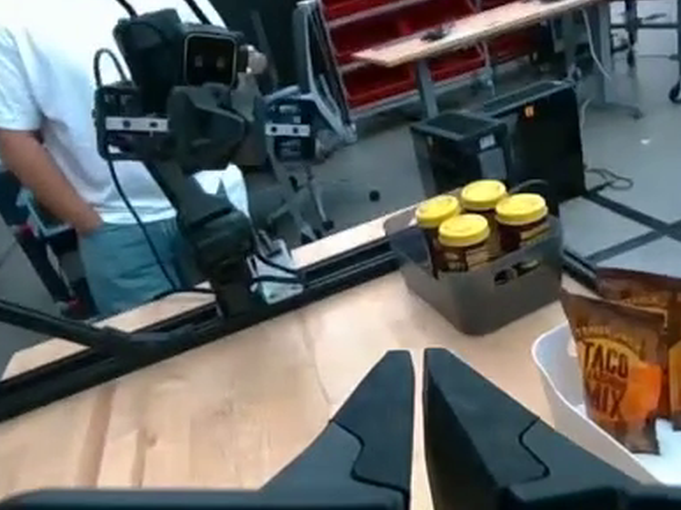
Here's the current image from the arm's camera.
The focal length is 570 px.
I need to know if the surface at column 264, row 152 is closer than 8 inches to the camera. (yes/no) no
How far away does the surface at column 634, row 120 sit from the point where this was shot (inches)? around 132.5 inches
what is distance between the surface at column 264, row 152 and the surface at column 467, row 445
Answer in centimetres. around 42.8 centimetres
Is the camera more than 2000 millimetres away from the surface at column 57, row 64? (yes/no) no
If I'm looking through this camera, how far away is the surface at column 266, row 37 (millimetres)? around 4143 millimetres
